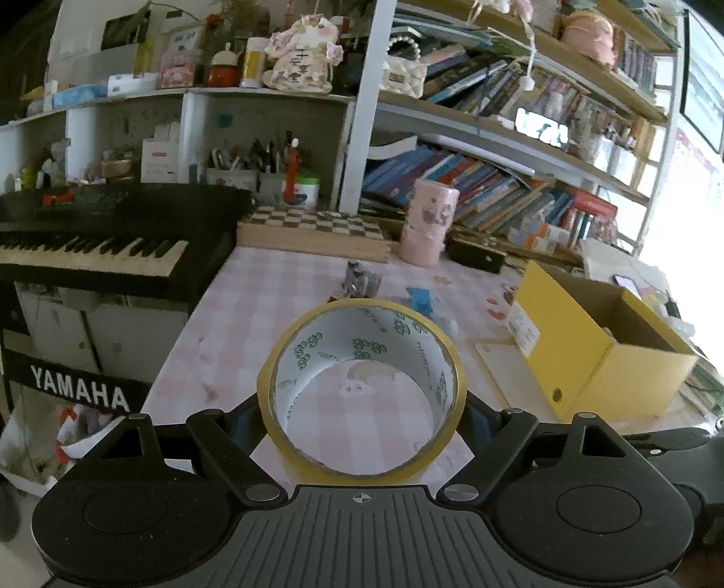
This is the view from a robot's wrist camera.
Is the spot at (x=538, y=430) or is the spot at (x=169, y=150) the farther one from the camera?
spot at (x=169, y=150)

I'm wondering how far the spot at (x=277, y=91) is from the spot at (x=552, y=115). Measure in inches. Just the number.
26.7

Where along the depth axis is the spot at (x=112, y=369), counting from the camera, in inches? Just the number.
37.6

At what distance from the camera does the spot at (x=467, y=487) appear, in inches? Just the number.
2.4

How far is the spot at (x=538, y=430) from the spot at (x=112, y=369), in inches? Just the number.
51.2

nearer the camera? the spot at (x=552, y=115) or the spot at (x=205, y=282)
spot at (x=205, y=282)

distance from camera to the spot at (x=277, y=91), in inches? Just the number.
23.3

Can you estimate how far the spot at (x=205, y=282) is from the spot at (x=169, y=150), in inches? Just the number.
18.7

